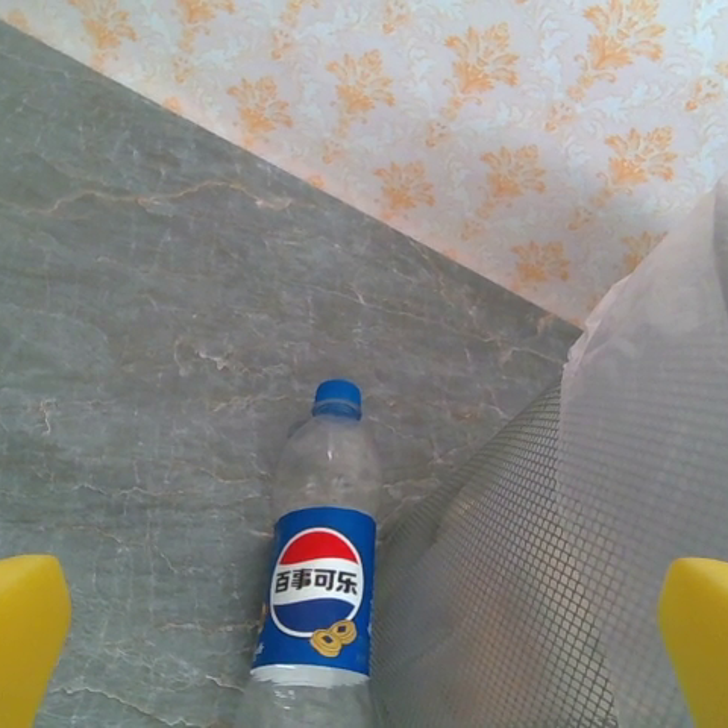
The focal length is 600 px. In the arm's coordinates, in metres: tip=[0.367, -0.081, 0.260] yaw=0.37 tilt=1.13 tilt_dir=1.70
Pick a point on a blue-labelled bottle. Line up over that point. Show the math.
Blue-labelled bottle: at (322, 561)
Where the gripper would land: (135, 719)
Error right in the image ≈ 0.067 m
Error up in the image ≈ 0.066 m
Image right, in the arm's axes = (cos(yaw), sin(yaw)) = (cos(0.37), sin(0.37)) = (0.932, 0.362)
Image up, in the arm's axes = (-sin(yaw), cos(yaw)) = (-0.362, 0.932)
Move = error right · image right + error up · image up = 0.067 · (0.932, 0.362) + 0.066 · (-0.362, 0.932) = (0.039, 0.086) m
New position = tip + move = (0.367, -0.081) + (0.039, 0.086) = (0.406, 0.005) m
Distance to move = √(0.039² + 0.086²) = 0.094 m
Lined up before moving (within 0.02 m)? 0.094 ≥ 0.02, so no
